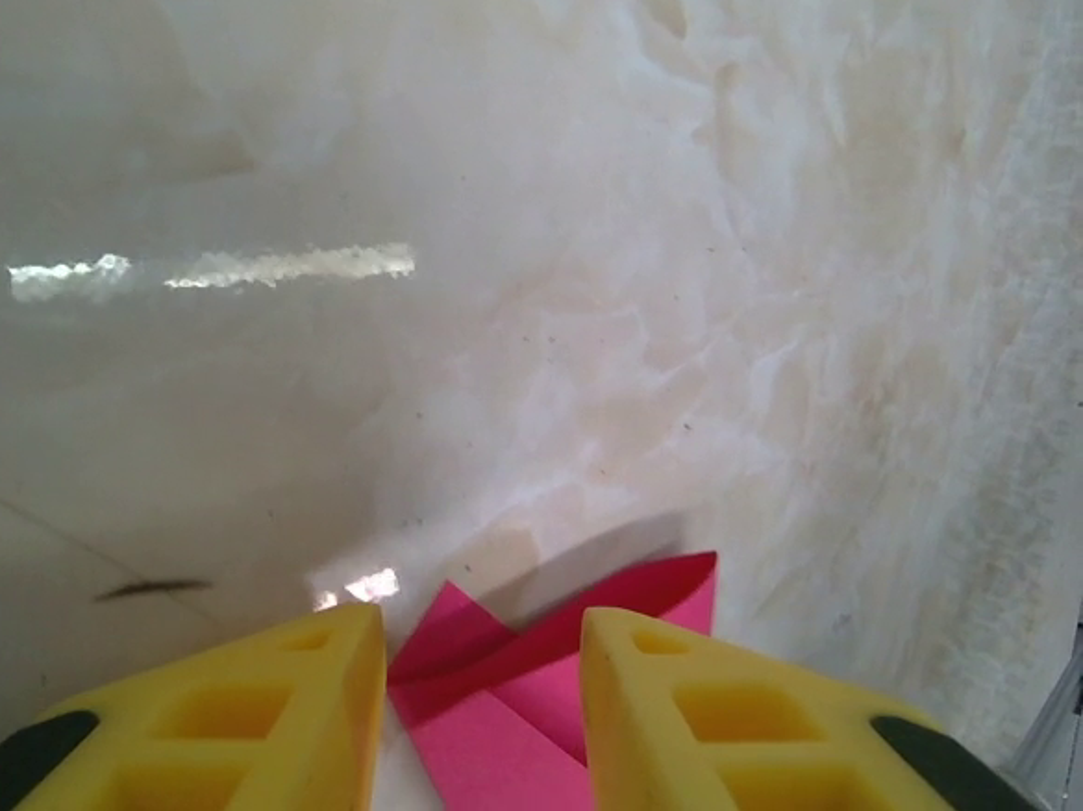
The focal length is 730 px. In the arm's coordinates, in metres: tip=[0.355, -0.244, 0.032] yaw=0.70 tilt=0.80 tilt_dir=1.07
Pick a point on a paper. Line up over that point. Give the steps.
Paper: at (530, 702)
Where the gripper would land: (399, 591)
Gap right in the image ≈ 0.019 m
Gap up in the image ≈ -0.024 m
Image right, in the arm's axes = (cos(yaw), sin(yaw)) = (cos(0.70), sin(0.70)) = (0.765, 0.644)
Image up, in the arm's axes = (-sin(yaw), cos(yaw)) = (-0.644, 0.765)
Move = gap right * image right + gap up * image up = 0.019 * (0.765, 0.644) + (-0.024) * (-0.644, 0.765) = (0.030, -0.006) m
Goal = tip + move = (0.355, -0.244) + (0.030, -0.006) = (0.385, -0.250) m
Length of the move = sqrt(0.030^2 + (-0.006)^2) = 0.031 m
Lined up to begin with (within 0.02 m)? 0.031 >= 0.02, so no
